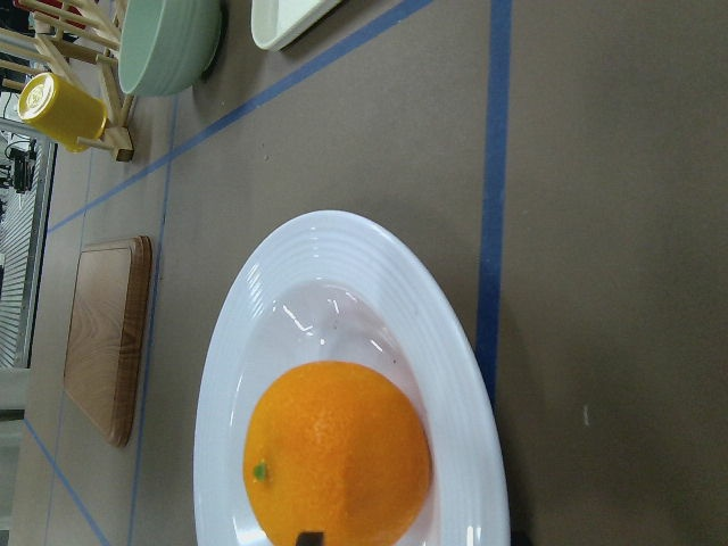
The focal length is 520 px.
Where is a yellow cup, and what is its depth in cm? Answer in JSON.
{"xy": [59, 108], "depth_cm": 60.0}
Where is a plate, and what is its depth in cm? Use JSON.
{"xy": [332, 289], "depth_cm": 23.0}
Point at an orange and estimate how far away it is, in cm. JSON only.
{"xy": [337, 454], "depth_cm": 17.5}
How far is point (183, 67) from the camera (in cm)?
42.4
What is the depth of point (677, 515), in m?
0.14
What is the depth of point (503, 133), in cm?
20.0
